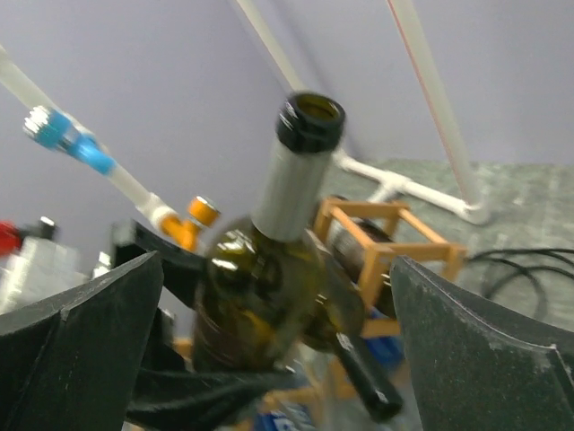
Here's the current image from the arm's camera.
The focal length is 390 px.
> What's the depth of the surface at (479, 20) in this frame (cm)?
55.1 cm
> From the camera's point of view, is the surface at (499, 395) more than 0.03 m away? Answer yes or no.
yes
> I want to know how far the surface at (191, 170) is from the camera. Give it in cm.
81.9 cm
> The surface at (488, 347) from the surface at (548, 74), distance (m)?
0.622 m
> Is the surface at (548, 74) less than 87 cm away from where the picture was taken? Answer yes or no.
yes
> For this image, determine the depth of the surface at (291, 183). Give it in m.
0.175 m
